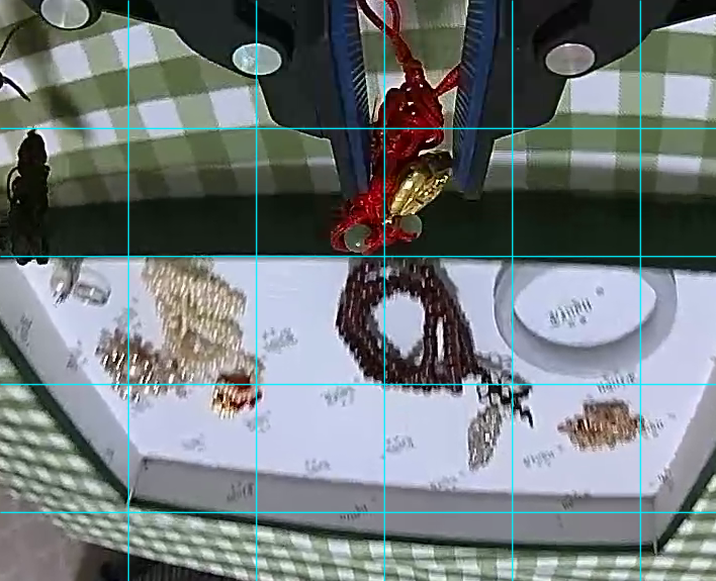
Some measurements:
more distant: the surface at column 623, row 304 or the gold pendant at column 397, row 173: the surface at column 623, row 304
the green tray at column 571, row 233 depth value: 177 mm
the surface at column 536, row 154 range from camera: 185 mm
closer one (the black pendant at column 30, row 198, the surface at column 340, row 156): the surface at column 340, row 156
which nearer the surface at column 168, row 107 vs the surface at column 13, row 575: the surface at column 168, row 107
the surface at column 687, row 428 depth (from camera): 260 mm
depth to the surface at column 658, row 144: 173 mm
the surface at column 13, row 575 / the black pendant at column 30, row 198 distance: 1679 mm
